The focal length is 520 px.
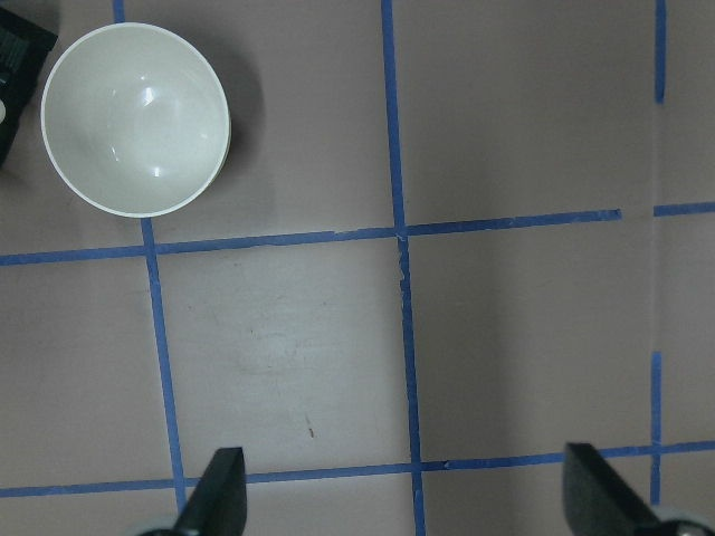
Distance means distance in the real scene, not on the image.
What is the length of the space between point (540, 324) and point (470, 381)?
0.087 meters

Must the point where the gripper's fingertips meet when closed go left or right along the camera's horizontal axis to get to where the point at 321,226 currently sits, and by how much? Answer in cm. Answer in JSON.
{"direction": "left", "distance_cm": 5.0}

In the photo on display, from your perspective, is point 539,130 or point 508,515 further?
point 508,515

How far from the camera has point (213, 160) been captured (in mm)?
470

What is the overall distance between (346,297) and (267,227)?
0.101m

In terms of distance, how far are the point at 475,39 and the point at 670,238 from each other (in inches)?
10.20

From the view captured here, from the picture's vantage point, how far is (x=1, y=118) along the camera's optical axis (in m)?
0.446

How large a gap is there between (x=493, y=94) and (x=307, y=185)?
18.8cm

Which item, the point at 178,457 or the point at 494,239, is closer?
the point at 494,239

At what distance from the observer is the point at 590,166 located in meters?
0.477

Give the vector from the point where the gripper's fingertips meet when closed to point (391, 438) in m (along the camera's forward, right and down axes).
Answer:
(0.356, 0.019, 0.110)

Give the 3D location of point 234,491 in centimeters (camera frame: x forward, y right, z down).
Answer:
(13.3, -3.2, 5.7)

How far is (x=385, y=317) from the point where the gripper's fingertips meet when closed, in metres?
0.340

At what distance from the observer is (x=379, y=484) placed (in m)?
0.523

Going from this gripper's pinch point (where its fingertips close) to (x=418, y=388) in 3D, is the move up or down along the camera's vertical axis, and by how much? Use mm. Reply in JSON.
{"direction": "down", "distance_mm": 59}

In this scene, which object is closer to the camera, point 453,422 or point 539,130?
point 539,130

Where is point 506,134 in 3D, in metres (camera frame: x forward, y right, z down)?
(0.475, 0.134, -0.124)

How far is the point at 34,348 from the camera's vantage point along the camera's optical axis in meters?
0.507

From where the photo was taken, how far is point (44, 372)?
51.0cm

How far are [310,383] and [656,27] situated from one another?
1.499 ft

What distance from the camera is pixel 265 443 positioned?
20.42 inches

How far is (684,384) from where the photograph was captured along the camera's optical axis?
0.506 metres

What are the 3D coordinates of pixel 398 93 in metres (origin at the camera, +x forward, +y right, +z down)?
(0.471, 0.034, -0.161)

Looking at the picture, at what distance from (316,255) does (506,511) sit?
0.324 m

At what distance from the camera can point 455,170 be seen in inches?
18.89
